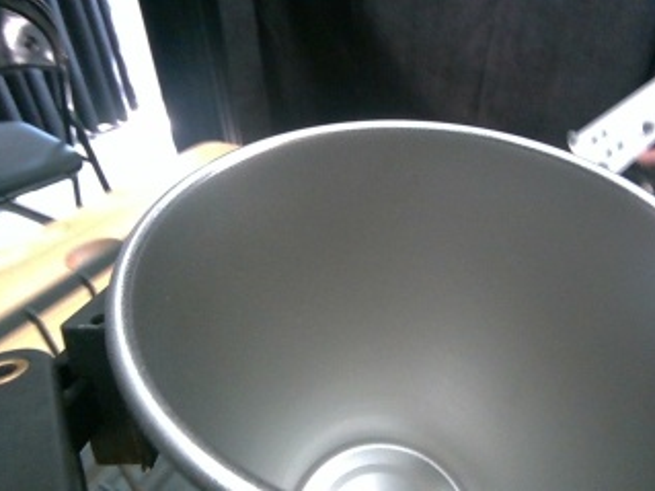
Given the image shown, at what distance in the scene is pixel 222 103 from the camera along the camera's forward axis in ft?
4.65

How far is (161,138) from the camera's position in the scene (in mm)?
2209

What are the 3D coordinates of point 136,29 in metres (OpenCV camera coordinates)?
(-0.834, -0.946, 1.995)

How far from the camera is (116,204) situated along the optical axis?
1.592ft

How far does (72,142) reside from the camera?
3.525 feet

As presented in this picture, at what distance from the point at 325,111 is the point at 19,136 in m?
0.83

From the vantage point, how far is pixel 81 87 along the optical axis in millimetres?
1961

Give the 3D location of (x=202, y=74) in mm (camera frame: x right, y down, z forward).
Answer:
(-375, -514, 1364)

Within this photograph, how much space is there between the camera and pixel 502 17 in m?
0.98

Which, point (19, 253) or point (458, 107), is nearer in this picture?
point (19, 253)

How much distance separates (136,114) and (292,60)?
110.6 cm

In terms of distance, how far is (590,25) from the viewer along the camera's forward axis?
868 millimetres

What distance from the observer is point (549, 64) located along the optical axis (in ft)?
3.15

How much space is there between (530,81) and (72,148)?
1.06 m

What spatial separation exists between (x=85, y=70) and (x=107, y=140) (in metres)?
0.32

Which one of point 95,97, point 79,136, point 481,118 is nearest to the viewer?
point 79,136

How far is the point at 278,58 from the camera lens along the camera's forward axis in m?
1.44

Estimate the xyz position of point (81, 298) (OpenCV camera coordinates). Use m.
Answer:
(-0.194, 0.042, 0.362)

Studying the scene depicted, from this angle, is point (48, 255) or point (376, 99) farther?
point (376, 99)

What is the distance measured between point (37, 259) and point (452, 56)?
1.04 m

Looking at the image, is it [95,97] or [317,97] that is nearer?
[317,97]

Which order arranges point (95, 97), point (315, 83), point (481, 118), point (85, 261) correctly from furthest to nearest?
point (95, 97) > point (315, 83) > point (481, 118) > point (85, 261)

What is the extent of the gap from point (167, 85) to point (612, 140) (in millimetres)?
1362
